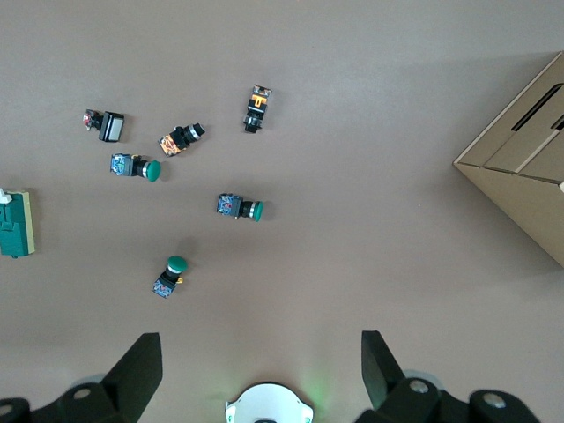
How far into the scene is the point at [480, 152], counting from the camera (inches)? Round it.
I'd estimate 22 inches.
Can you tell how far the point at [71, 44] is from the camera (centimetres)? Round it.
The camera is 58 centimetres from the point at [71, 44].
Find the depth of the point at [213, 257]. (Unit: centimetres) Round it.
66 centimetres, roughly.
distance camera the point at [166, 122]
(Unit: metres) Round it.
About 0.60 metres.
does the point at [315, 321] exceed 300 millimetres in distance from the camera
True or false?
true
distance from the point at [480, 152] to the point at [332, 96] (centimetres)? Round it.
Best guess: 26 centimetres.
